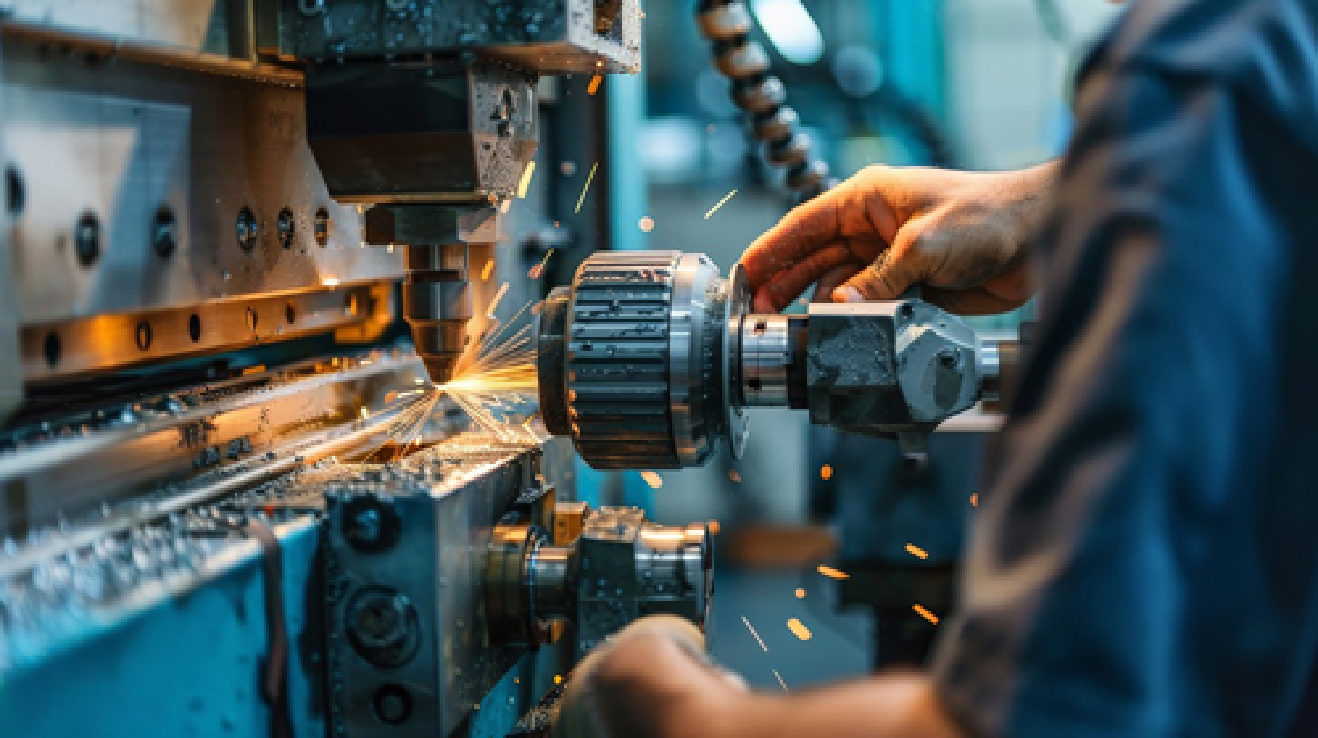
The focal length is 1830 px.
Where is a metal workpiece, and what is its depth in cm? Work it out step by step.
Location: (728, 362)
Edge pixels: (539, 357), (1008, 367)
Size in pixels = √((1008 - 539)² + (367 - 357)²) = 469 px
True size ≈ 25.0 cm
Depth = focal length · true size / size in pixels = 1830 · 25.0 / 469 = 97.5 cm
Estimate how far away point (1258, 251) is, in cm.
64.8
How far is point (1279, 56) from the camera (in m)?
0.656
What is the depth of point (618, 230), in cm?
137.4
